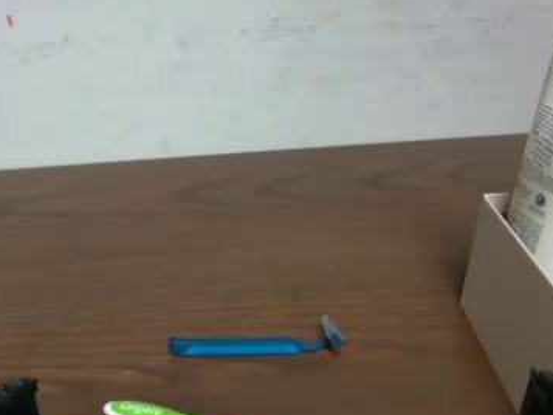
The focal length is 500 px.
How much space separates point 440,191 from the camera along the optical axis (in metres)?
0.523

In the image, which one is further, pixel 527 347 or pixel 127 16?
pixel 127 16

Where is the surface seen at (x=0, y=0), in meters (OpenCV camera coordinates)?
(-0.277, -0.207, 0.503)

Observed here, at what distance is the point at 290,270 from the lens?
0.411m

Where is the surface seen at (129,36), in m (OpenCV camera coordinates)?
(-0.156, -0.181, 0.534)

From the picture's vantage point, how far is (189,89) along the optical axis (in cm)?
57.0

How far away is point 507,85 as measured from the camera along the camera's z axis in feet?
2.010

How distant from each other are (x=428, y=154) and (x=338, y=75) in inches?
5.63

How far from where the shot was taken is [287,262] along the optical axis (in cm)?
42.0

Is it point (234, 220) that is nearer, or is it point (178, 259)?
point (178, 259)

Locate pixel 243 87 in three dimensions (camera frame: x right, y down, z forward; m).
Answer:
(-0.037, -0.136, 0.576)

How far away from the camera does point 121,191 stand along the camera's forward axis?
538 mm

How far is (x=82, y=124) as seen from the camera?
57.6 centimetres

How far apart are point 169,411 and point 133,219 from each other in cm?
24.3

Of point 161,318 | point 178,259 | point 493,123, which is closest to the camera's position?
point 161,318

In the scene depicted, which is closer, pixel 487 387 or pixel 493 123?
pixel 487 387

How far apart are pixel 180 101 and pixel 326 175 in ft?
0.610

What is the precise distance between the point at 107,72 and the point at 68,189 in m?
0.135

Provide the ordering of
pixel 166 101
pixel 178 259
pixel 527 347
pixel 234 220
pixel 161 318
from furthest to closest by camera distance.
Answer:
pixel 166 101
pixel 234 220
pixel 178 259
pixel 161 318
pixel 527 347

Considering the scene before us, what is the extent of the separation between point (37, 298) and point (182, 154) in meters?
0.269

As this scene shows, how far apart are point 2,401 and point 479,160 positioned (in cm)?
58.4

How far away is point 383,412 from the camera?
289 mm

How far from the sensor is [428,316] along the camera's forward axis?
0.360 m
